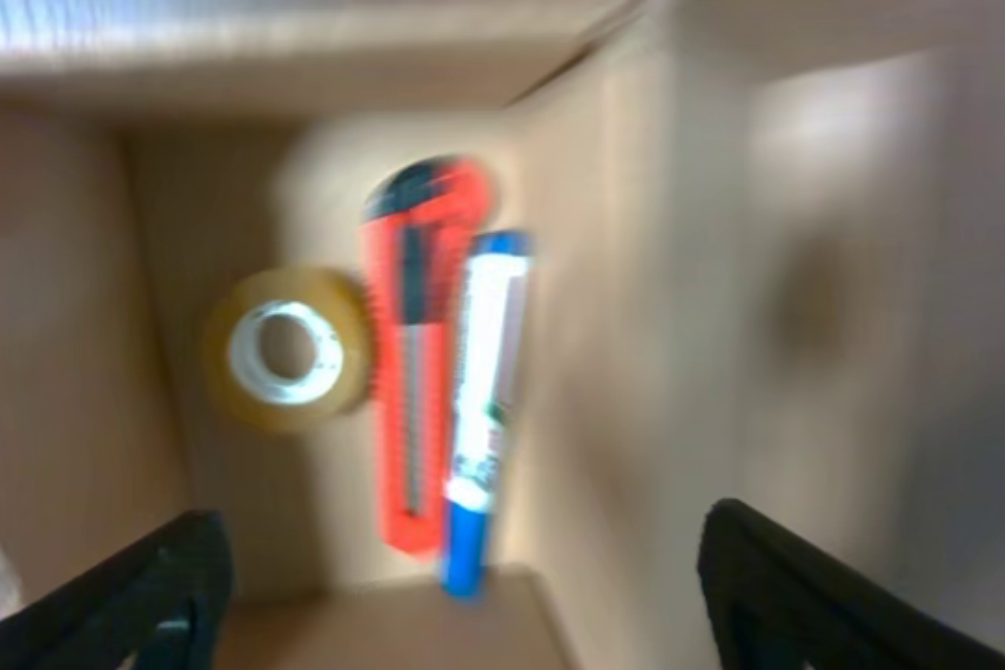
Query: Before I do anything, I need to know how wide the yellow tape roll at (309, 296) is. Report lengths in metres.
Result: 0.059
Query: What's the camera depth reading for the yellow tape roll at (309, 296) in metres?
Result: 0.223
